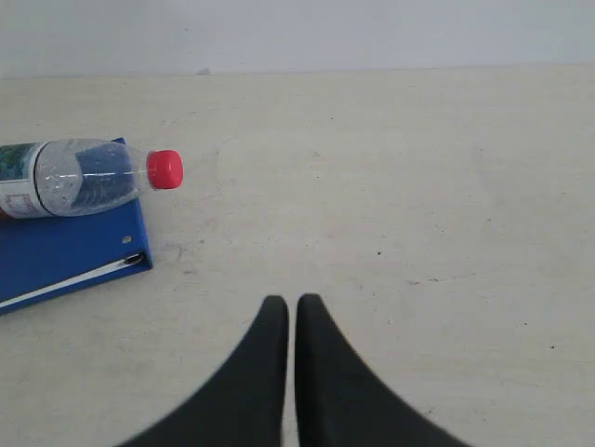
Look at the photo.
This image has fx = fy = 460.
To center on the binder, the arm must translate left.
